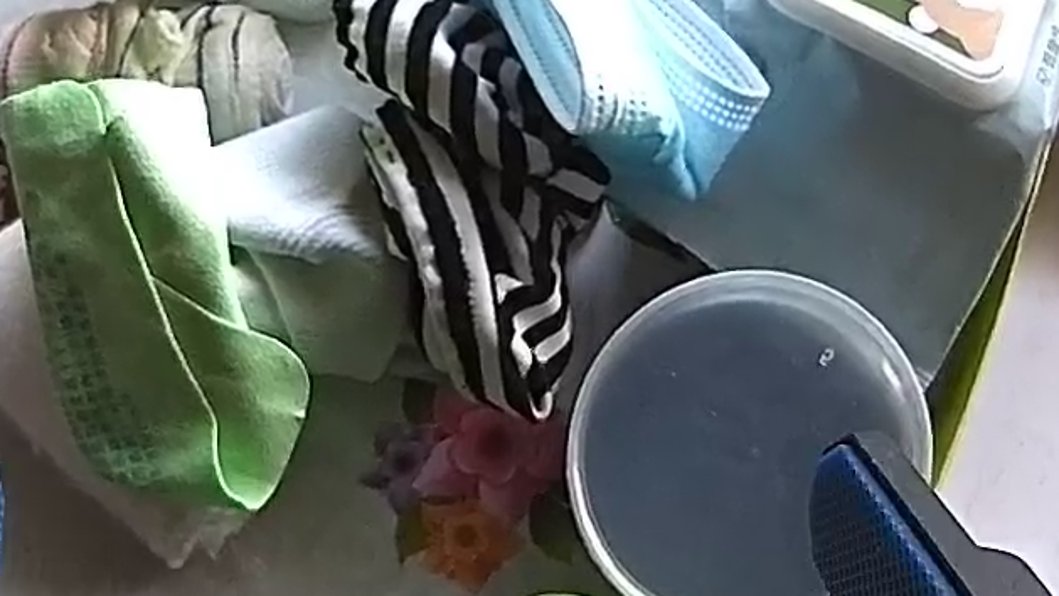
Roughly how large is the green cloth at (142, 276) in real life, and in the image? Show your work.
Physical size ≈ 9.7 cm
Edge pixels: (72, 81), (225, 504)
Size in pixels = √((225 − 72)² + (504 − 81)²) = 450 px
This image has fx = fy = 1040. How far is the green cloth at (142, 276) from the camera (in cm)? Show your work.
Distance from the camera = focal length × physical size / size in pixels = 1040 × 9.7 / 450 = 22.4 cm
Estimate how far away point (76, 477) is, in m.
0.24
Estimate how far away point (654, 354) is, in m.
0.19
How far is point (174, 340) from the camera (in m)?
0.21
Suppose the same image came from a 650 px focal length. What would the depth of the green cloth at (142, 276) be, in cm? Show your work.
Distance from the camera = focal length × physical size / size in pixels = 650 × 9.7 / 450 = 14.0 cm
